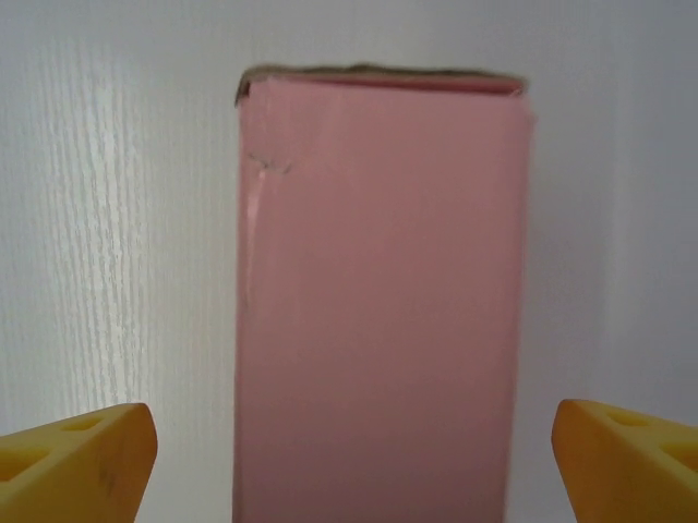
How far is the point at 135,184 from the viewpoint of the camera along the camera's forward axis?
154 millimetres

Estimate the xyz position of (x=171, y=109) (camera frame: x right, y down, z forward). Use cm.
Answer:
(-6.5, -5.5, 15.2)

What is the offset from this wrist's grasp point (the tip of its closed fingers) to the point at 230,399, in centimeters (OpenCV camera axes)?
(-4.7, 1.7, 6.8)

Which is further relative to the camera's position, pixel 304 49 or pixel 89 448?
pixel 304 49

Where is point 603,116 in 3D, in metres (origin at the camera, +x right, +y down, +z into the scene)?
(0.093, -0.054, 0.156)

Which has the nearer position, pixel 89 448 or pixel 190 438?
pixel 89 448

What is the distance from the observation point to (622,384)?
0.539 feet

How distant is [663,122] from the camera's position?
0.513 ft

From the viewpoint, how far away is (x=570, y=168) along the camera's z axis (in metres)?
0.16

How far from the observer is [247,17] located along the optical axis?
5.91 inches

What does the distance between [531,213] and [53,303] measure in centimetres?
18.1

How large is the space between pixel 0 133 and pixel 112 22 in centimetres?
5.7

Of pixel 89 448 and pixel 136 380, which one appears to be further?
pixel 136 380

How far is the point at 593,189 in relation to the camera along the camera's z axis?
15.8cm

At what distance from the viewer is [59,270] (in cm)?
15.6

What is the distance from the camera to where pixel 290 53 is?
0.15 meters

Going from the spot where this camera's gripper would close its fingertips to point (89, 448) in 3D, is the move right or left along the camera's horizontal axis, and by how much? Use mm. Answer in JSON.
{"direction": "left", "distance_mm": 46}

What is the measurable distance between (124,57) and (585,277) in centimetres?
18.7

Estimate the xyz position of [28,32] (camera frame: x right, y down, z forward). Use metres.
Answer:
(-0.114, -0.081, 0.149)

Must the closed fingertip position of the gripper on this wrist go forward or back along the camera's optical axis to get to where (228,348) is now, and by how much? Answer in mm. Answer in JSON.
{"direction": "forward", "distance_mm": 66}

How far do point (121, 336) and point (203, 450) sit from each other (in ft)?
0.18

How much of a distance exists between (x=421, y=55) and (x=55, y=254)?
0.15 m

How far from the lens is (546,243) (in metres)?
0.16

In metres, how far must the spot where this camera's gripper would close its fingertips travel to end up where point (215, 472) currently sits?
0.10

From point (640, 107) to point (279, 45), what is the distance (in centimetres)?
13.4
